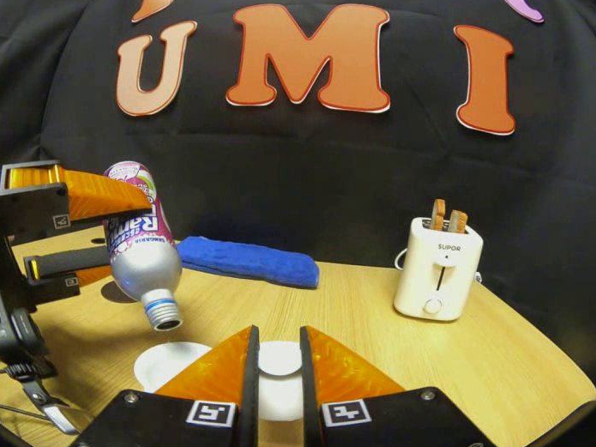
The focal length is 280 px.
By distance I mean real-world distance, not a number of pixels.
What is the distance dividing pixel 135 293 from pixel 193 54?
0.72 m

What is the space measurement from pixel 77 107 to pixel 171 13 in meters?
0.54

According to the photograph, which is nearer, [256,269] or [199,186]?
[256,269]

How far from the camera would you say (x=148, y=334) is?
32.2 centimetres

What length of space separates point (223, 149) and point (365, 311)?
53.6 cm

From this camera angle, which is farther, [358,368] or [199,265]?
[199,265]

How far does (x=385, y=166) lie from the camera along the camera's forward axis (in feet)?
1.92

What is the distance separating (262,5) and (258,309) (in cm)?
82.2

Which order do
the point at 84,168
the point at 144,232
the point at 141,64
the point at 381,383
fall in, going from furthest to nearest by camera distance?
the point at 84,168 → the point at 141,64 → the point at 144,232 → the point at 381,383

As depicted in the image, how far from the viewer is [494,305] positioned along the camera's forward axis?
0.44 m

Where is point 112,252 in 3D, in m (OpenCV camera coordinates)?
(-0.155, 0.030, 0.192)

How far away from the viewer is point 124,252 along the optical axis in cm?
18.7

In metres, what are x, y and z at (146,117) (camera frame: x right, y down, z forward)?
(-0.444, -0.351, 0.663)

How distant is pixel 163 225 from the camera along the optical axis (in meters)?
0.22

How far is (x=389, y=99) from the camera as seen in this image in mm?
525

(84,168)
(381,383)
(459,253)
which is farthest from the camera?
(84,168)

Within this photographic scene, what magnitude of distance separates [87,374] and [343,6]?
92.4 centimetres

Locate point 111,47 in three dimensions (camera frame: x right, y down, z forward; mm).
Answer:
(-650, -704, 602)

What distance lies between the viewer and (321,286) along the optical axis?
0.57 meters

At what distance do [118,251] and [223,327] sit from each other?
0.25 m

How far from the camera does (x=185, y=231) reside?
2.484 feet

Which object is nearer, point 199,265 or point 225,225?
point 199,265

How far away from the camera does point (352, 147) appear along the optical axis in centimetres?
59.0
